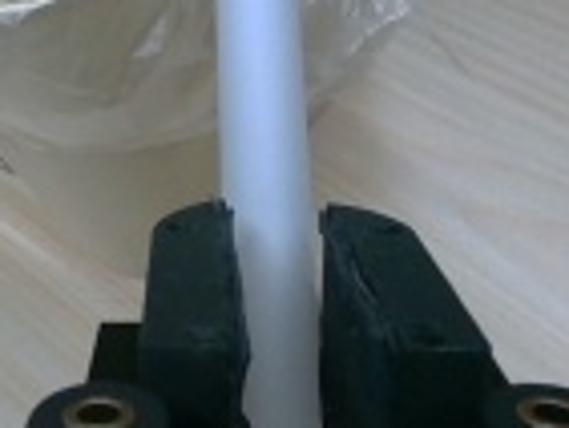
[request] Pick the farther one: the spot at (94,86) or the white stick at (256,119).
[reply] spot at (94,86)
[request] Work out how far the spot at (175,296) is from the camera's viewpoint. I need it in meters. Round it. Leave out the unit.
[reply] 0.08
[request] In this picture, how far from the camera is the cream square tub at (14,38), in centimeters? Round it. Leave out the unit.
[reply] 17
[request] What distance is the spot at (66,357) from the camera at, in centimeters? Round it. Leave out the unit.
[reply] 28
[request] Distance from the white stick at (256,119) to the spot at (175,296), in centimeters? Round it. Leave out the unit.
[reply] 4
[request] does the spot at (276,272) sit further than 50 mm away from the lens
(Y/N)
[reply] Y
